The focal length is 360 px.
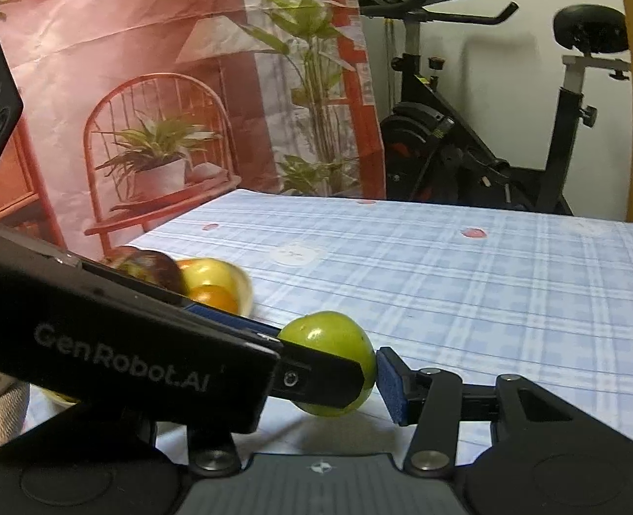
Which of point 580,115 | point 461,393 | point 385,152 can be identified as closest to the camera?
point 461,393

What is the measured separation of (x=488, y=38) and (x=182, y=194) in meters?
1.16

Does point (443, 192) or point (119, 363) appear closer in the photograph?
point (119, 363)

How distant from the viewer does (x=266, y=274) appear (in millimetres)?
351

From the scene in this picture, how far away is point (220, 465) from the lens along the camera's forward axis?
5.6 centimetres

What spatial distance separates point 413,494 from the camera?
0.05 m

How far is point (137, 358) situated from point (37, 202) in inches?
38.29

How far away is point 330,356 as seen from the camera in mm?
115

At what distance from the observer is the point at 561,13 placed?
50.5cm

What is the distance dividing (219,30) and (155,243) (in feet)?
2.29

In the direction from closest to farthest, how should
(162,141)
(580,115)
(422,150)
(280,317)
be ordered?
1. (280,317)
2. (580,115)
3. (162,141)
4. (422,150)

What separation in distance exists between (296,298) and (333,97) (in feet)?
3.09

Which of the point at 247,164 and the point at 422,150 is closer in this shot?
the point at 247,164

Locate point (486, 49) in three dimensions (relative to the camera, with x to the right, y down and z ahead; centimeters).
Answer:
(61.2, -75.6, 106.6)

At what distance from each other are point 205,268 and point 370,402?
0.514 feet

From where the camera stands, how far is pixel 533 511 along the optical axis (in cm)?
3.6

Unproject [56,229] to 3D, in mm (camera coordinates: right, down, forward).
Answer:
(-682, -78, 784)

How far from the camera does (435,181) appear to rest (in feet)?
3.87

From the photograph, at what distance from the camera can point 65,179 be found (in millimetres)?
764

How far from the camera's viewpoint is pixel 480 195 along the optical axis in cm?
105.7

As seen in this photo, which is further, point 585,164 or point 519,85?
point 519,85

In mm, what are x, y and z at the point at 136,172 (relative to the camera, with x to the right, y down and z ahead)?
(-474, -226, 863)

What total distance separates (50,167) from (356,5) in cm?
103.8
